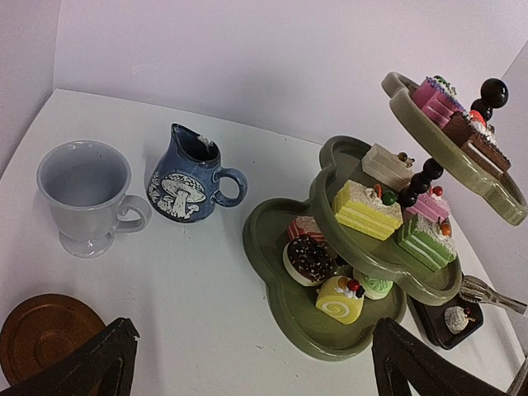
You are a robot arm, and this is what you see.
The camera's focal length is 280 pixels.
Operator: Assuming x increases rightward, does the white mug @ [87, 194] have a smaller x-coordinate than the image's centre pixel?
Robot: yes
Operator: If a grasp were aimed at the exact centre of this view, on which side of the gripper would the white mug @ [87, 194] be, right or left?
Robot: left
